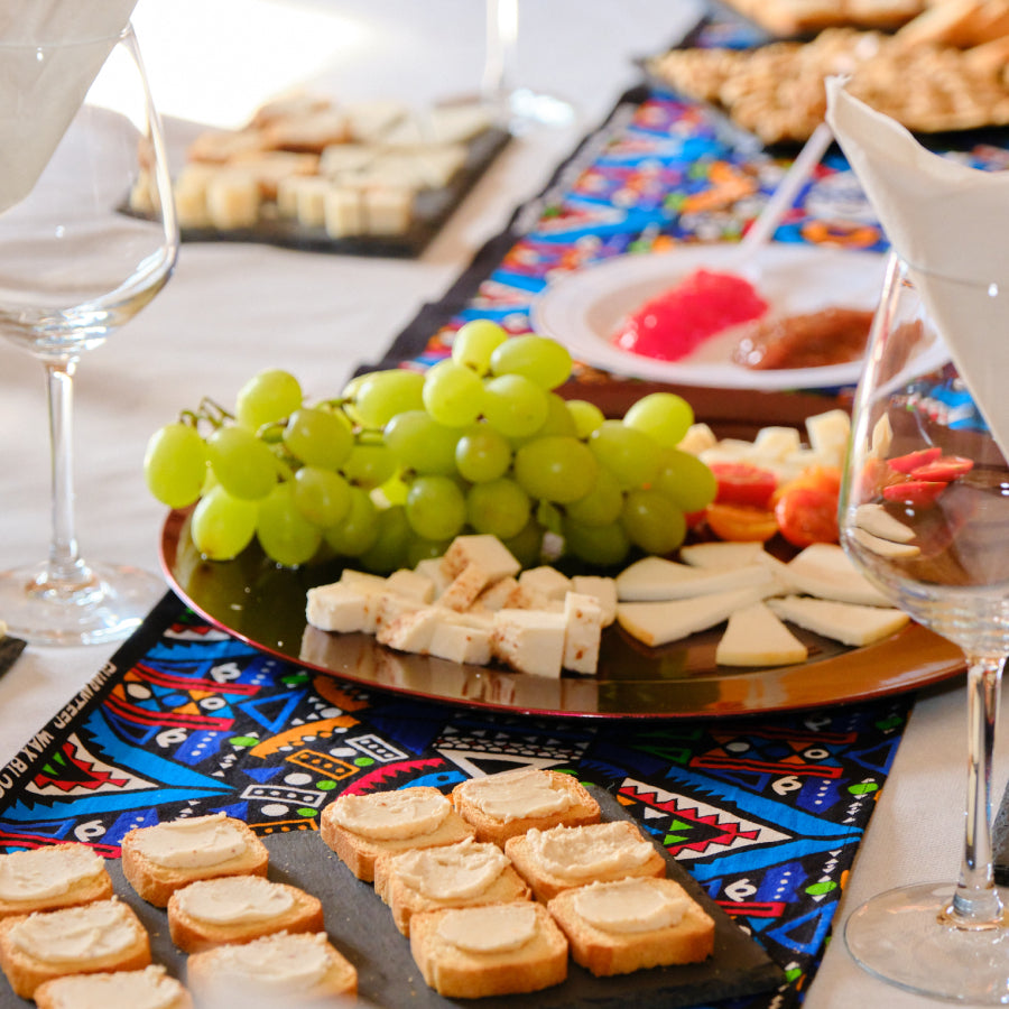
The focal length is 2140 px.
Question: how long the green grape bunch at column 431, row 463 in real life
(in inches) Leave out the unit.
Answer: 8.3

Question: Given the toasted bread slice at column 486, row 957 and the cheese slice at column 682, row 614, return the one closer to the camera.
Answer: toasted bread slice

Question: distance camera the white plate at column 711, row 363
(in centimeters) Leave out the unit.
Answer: 105.9

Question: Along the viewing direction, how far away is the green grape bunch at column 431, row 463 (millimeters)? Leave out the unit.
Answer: 811

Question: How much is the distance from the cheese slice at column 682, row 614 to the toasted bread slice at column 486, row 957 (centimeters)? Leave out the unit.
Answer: 21.9

